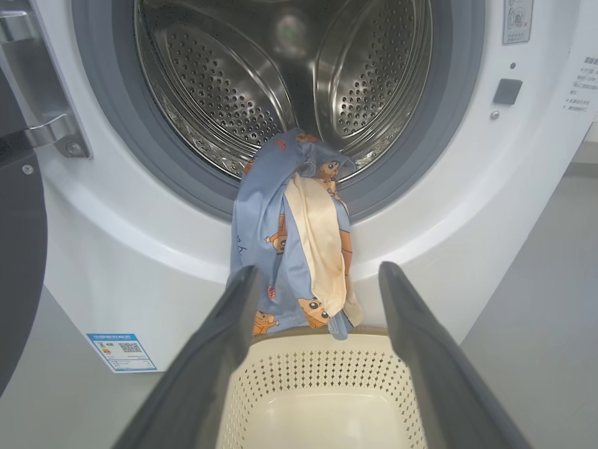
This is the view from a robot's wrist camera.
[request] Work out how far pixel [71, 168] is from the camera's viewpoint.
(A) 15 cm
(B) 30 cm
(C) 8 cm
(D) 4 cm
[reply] B
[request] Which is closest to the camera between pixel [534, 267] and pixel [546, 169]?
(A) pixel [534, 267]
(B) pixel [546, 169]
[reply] B
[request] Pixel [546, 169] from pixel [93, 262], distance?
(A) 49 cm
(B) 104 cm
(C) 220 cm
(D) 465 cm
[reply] A
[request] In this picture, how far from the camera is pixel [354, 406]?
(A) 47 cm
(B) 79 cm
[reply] A
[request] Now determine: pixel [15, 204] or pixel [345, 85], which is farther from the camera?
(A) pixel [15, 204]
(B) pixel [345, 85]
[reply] B
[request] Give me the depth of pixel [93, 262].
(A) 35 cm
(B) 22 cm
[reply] A
